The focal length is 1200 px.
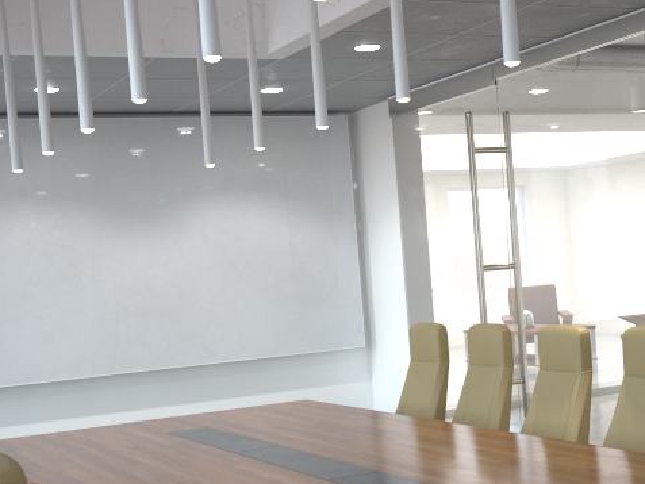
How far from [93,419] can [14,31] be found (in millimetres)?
4550

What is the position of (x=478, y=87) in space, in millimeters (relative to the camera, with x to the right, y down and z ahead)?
(1375, -1361, 10638)

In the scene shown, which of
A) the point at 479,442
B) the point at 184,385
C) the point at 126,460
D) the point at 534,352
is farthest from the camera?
the point at 184,385

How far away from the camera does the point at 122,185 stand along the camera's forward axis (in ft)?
39.1

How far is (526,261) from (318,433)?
386 cm

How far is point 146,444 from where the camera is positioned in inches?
275

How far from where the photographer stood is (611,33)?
8.87 metres

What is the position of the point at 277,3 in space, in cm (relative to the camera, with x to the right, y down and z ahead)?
(-32, -175, 909)

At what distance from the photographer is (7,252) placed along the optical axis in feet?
37.5

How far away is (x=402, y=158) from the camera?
39.6 ft

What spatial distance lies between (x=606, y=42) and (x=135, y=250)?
5.17 meters

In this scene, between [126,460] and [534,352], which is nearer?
[126,460]

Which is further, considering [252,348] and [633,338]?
[252,348]

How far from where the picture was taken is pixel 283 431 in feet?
23.0

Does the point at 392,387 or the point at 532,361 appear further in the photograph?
the point at 392,387

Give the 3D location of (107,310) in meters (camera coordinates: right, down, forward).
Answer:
(-2.06, 0.67, 11.77)

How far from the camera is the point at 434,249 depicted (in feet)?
37.9

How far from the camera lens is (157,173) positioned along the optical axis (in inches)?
474

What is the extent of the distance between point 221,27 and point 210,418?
3009 mm

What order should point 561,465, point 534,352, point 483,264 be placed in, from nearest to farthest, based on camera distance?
1. point 561,465
2. point 534,352
3. point 483,264

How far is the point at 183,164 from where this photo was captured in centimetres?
1216

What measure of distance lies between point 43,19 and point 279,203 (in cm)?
428

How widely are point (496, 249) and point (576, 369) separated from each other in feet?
13.3
